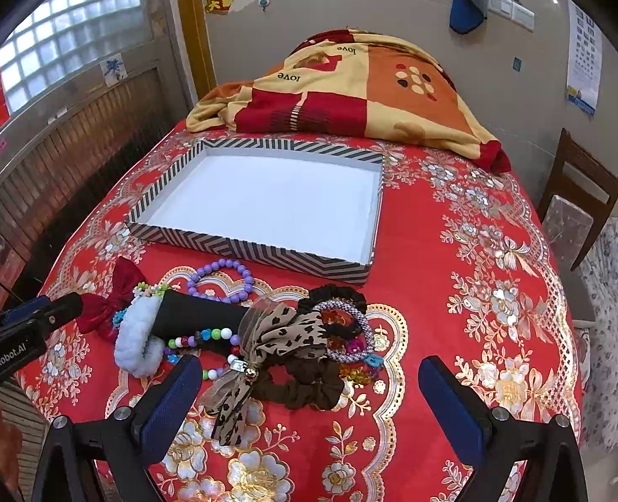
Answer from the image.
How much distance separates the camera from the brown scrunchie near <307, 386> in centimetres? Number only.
18.4
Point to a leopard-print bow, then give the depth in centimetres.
<287, 335>, 17.9cm
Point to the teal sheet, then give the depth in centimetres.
not in frame
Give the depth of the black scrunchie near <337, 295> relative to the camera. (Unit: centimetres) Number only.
24.7
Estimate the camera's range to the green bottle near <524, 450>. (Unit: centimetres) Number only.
no green bottle in view
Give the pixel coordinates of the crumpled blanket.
<357, 91>
